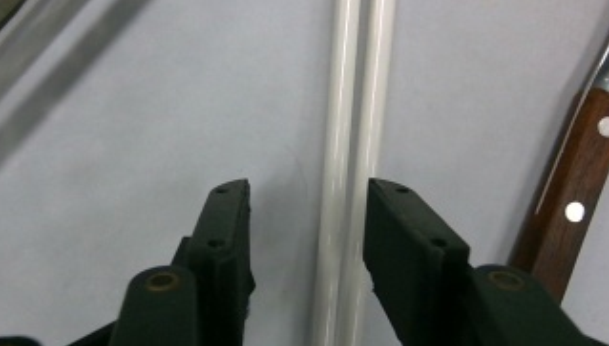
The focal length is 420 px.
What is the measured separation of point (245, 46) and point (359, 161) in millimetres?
48

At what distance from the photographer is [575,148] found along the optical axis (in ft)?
0.416

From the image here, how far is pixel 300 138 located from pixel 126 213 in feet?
0.182

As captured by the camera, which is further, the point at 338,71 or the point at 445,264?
the point at 338,71

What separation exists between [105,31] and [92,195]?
1.89 inches

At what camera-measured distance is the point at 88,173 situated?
0.116 meters

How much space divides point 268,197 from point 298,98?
0.031 metres

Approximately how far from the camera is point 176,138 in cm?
11.9

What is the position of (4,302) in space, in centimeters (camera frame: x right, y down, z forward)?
(-8.6, 3.7, 11.1)

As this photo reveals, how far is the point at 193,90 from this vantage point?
121mm

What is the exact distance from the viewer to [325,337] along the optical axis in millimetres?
124

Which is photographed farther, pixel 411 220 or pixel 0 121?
pixel 0 121

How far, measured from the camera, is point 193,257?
0.227ft

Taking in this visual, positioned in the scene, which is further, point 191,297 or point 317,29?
point 317,29

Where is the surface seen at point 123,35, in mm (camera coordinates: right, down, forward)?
(-53, -40, 118)

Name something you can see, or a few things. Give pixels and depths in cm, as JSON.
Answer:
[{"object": "white chopsticks", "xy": [340, 144], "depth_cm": 12.6}]

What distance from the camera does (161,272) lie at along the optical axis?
0.068 meters

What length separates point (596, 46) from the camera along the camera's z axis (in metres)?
0.137
